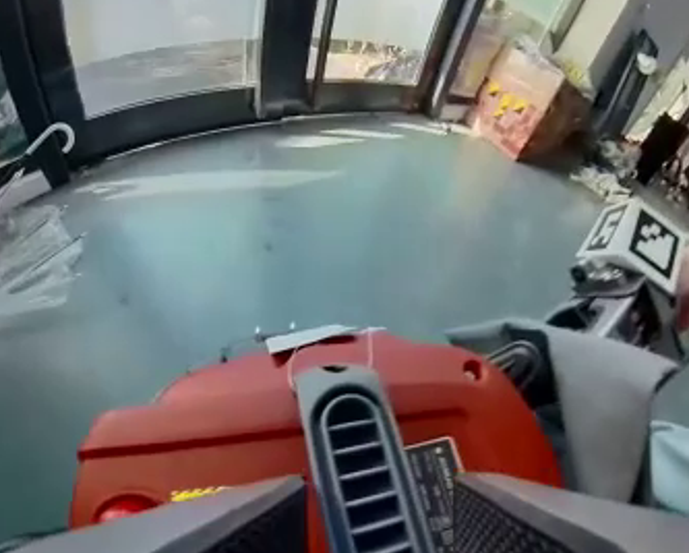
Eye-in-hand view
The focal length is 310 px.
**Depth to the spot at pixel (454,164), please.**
1.107 meters

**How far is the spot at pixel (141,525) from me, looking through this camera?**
0.060 meters

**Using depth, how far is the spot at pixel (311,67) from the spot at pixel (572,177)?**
1.325 meters

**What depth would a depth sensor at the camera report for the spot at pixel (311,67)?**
0.936 meters

